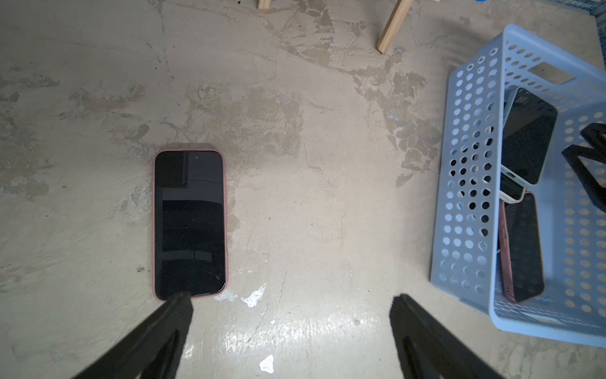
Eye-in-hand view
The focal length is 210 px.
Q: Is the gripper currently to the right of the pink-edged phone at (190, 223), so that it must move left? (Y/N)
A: Y.
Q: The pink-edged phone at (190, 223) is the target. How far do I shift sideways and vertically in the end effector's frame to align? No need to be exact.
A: Move 11 centimeters left and 5 centimeters down.
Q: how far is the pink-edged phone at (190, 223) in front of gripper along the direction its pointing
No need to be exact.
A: 12 centimeters or so.
